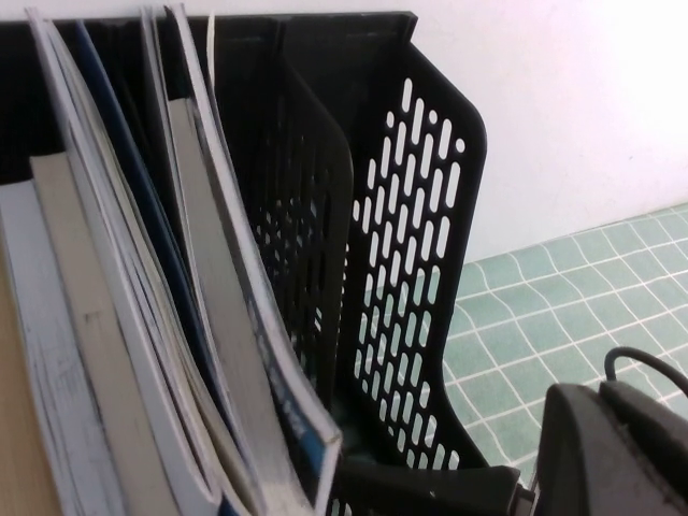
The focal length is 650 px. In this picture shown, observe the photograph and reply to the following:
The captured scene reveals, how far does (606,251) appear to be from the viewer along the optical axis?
746 millimetres

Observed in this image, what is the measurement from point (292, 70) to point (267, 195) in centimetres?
8.1

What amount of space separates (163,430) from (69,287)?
6.5 centimetres

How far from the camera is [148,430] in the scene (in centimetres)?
19.7

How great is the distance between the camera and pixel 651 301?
0.706m

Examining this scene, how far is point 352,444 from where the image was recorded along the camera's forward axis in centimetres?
48.2

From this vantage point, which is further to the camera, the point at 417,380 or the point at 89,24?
the point at 417,380

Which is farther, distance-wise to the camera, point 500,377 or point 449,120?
point 500,377

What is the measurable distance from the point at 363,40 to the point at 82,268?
0.692 ft

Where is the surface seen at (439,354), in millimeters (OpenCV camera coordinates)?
(57, 56, 405)

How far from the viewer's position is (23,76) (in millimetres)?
273

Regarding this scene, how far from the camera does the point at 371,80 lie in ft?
1.276

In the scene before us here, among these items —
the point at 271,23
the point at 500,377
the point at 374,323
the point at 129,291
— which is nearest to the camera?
the point at 129,291

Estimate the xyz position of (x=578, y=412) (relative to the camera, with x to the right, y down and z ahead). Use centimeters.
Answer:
(3.5, 2.2, 10.0)

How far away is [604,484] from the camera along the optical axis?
81 mm

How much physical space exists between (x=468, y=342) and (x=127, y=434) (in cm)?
43.8

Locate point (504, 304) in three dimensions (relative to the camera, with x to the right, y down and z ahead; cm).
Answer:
(15.4, 4.0, 64.2)

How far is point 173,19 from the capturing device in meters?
0.289

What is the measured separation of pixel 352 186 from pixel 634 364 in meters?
0.446

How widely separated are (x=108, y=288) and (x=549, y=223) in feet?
1.829

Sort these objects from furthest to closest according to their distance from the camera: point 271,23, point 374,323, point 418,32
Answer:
point 374,323, point 418,32, point 271,23

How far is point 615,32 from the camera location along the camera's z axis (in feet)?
1.601

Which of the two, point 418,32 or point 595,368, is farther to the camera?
point 595,368
